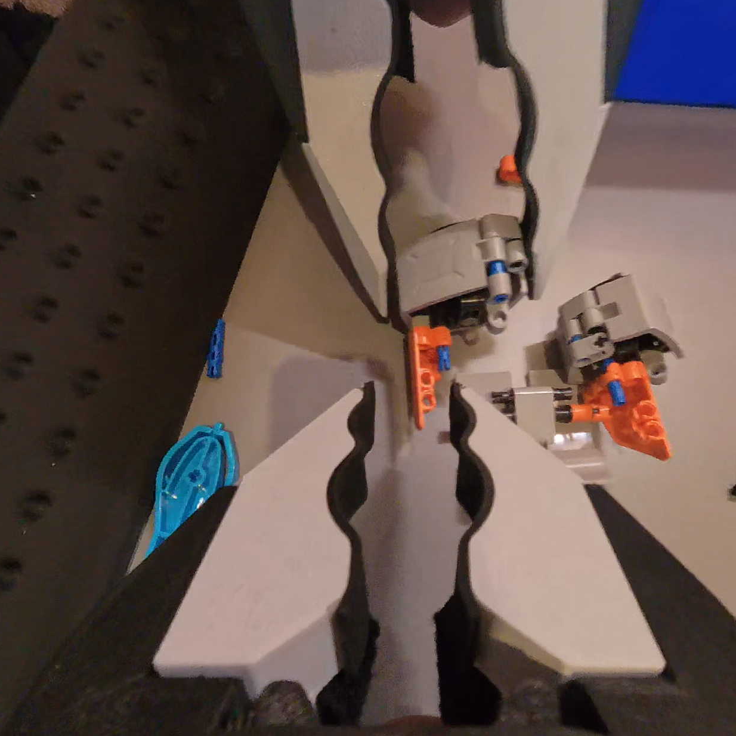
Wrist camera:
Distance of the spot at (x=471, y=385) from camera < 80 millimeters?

No

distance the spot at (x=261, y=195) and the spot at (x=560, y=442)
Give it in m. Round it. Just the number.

0.17

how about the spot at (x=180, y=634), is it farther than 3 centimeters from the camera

Yes

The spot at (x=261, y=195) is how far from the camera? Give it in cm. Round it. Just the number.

23

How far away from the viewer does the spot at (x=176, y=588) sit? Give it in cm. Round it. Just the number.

7

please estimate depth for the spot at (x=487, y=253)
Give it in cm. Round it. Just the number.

16

